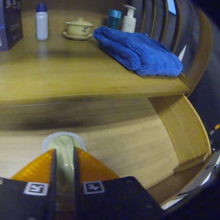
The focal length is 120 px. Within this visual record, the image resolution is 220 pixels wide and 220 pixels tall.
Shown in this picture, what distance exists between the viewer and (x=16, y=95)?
110mm

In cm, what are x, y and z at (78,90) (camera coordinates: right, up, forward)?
(-3.9, 2.8, 14.6)

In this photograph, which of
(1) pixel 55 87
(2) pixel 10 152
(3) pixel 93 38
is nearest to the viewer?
(1) pixel 55 87

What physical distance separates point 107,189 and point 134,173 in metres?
0.177

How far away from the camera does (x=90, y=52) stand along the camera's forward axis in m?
0.247

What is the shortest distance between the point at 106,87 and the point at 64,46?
7.70 inches

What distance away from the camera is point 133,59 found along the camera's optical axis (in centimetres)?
19.0

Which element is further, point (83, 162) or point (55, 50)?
point (55, 50)

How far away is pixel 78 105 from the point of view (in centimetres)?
29.0

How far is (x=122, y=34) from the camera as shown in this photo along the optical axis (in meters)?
0.228

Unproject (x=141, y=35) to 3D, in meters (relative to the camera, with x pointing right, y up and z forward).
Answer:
(0.114, 0.233, 0.287)

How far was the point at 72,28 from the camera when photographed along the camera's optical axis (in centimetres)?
25.6

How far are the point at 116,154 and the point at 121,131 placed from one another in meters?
0.063

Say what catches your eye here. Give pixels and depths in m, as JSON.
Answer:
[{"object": "open drawer", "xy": [123, 145], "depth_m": 0.257}, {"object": "blue towel", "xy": [138, 49], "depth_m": 0.186}]

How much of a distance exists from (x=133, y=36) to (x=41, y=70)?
24.9 centimetres

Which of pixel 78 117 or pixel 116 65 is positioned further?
pixel 78 117

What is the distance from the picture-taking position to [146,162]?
0.240 m

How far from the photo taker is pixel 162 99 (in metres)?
0.325
